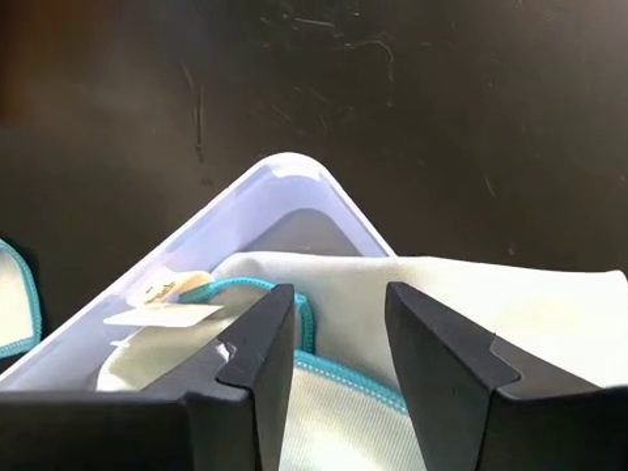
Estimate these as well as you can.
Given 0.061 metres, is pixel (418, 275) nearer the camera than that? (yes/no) No
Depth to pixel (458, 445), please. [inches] Approximately 2.8 inches
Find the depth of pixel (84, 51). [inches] Approximately 10.2 inches
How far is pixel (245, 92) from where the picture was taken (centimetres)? Approximately 24.3 centimetres
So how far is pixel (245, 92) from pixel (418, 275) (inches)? Approximately 6.0 inches
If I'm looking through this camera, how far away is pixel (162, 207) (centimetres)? Approximately 24.0 centimetres
